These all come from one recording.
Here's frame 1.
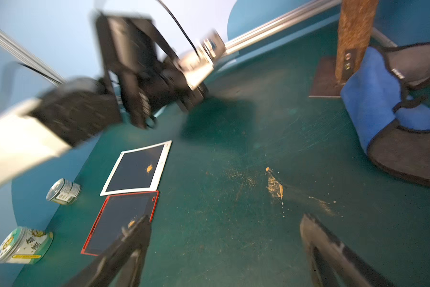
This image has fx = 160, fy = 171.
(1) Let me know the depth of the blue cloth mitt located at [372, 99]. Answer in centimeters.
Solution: about 25.5 cm
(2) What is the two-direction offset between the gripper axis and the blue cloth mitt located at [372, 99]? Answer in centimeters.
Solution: right: 23.8 cm and up: 2.2 cm
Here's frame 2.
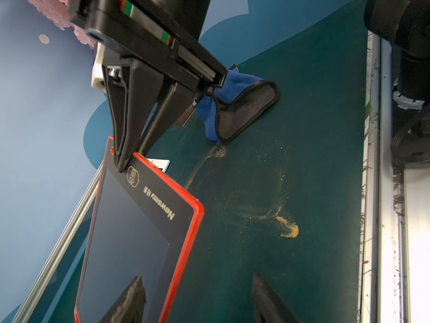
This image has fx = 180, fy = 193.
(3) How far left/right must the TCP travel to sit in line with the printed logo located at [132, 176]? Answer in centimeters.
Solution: left: 4.8 cm
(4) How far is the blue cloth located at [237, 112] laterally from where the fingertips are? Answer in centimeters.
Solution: right: 9.0 cm
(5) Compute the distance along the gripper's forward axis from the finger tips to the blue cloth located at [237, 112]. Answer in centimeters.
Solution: about 34.8 cm
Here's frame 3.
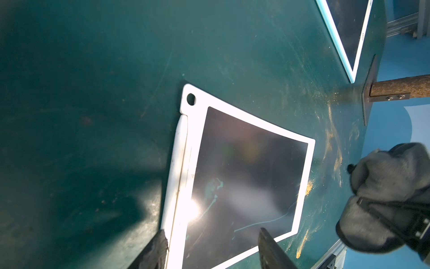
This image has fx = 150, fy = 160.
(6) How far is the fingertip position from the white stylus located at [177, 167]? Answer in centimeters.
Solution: about 4.7 cm
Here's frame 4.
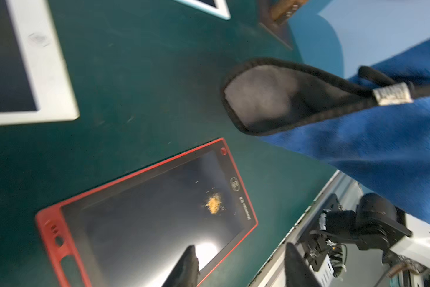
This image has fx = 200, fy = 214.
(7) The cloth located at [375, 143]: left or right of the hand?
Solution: right
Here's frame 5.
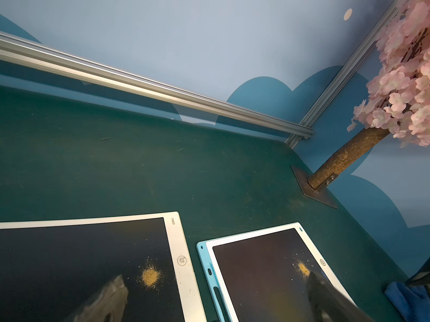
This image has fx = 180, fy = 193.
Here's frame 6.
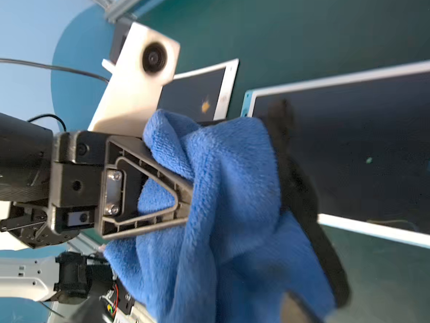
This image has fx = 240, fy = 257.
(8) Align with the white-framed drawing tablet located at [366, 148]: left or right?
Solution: right
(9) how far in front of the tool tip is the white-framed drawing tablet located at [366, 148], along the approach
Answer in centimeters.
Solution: about 21.9 cm
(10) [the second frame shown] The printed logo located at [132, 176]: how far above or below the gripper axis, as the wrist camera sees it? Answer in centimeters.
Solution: up: 2.6 cm
